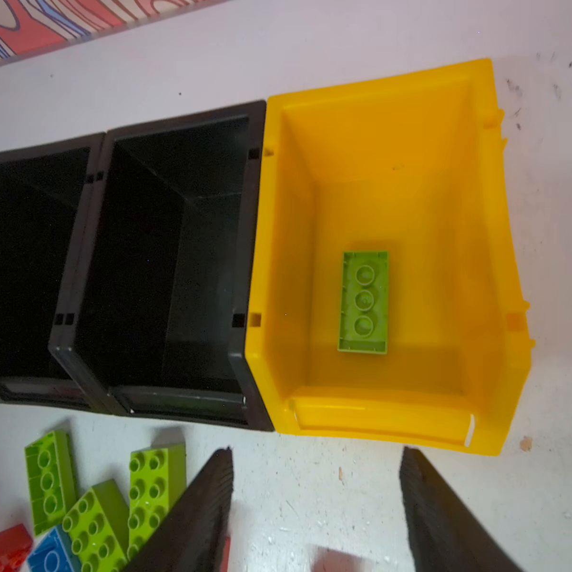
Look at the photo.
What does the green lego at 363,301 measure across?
3.0 centimetres
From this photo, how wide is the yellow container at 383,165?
12.0 centimetres
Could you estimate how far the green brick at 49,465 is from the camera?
25.5 centimetres
